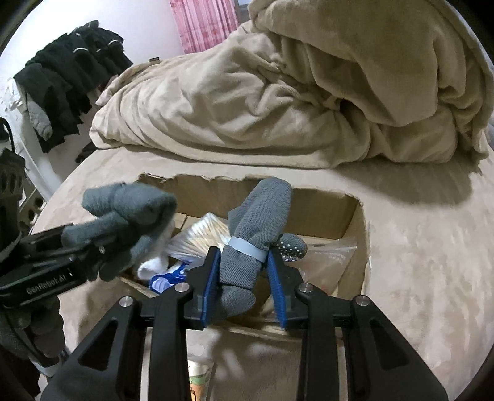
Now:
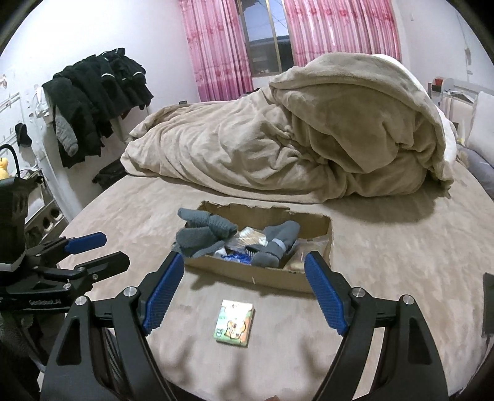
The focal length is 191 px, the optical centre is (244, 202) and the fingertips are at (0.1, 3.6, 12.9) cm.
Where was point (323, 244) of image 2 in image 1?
[346, 256]
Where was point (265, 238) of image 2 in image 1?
[228, 235]
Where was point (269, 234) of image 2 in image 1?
[230, 223]
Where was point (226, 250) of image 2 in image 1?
[166, 262]
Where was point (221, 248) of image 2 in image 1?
[151, 256]
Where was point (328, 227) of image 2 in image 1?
[352, 217]
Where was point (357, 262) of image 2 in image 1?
[392, 274]
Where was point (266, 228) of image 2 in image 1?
[229, 213]
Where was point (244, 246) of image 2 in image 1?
[194, 253]
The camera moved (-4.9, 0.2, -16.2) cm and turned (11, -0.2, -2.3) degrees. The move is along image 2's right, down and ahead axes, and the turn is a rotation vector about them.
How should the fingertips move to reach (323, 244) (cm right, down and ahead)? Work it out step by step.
Match in image 1: (346, 256)
Lens distortion: large, but it has little effect on this depth
With the camera's turn undone = (346, 256) rotated by (-11, 0.2, 2.3) degrees = (352, 303)
Disparity in y = 303 − 244 = 59 px
Pixels from centre = 303 − 202 = 101 px
Depth = (focal length × move down − pixels from centre × move ahead) / disparity = (191 × 0.2 − 101 × (-16.2)) / 59 = (38.2 − (-1636.2)) / 59 = 1674.4 / 59 = 28.4 cm
Right of the camera ≈ 12.9 cm
Down from the camera ≈ 6.9 cm
From the fingertips = (right, down, depth) − fingertips = (12.9, 6.9, 28.4) − (0.1, 3.6, 12.9) = (12.8, 3.3, 15.5) cm
Between the fingers? no
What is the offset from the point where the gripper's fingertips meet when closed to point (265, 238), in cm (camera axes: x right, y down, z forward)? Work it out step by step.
Match in image 1: (228, 235)
Lens distortion: small
With the camera's turn undone = (228, 235) rotated by (-11, 0.2, 2.3) degrees = (226, 274)
Disparity in x = 226 − 265 = -39 px
Pixels from centre = 226 − 244 = -18 px
Depth = (focal length × move right − pixels from centre × move ahead) / disparity = (191 × (-4.9) − (-18) × (-16.2)) / (-39) = (-935.9 − 291.6) / (-39) = -1227.5 / (-39) = 31.5 cm
Right of the camera ≈ 3.6 cm
Down from the camera ≈ 6.1 cm
From the fingertips = (right, down, depth) − fingertips = (3.6, 6.1, 31.5) − (0.1, 3.6, 12.9) = (3.5, 2.5, 18.6) cm
Between the fingers? no
